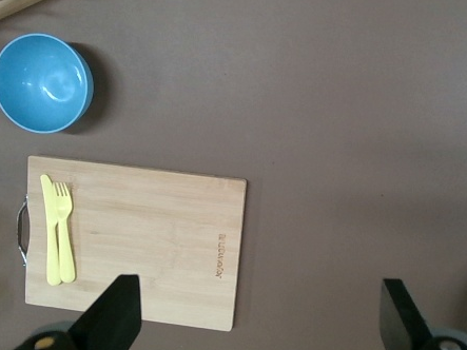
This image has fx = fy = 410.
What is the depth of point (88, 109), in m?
0.608
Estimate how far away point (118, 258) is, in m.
0.622
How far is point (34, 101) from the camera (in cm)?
58.6
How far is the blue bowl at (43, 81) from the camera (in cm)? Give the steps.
Actual size: about 13.2 cm
Edge pixels: (8, 116), (74, 50)
Apparent size = sqrt((74 - 8)^2 + (116 - 50)^2) = 93 px
Distance from the camera = focal length * actual size / apparent size = 410 * 13.2 / 93 = 58.2 cm
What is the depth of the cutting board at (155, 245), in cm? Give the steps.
Actual size: about 32.6 cm
Edge pixels: (29, 231), (239, 255)
Apparent size = sqrt((239 - 29)^2 + (255 - 231)^2) = 211 px
Distance from the camera = focal length * actual size / apparent size = 410 * 32.6 / 211 = 63.3 cm
